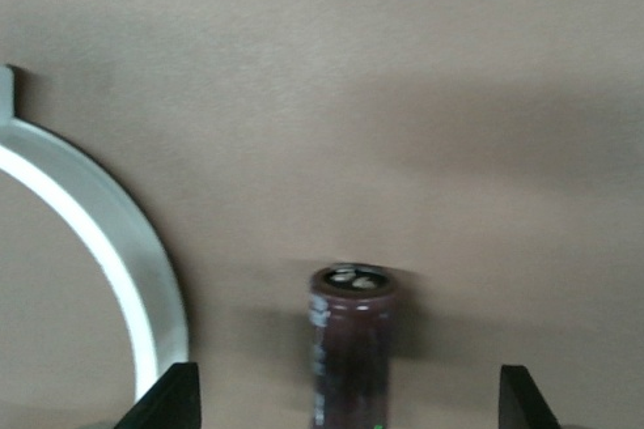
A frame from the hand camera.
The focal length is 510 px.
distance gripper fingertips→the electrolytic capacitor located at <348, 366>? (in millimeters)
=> About 11 millimeters
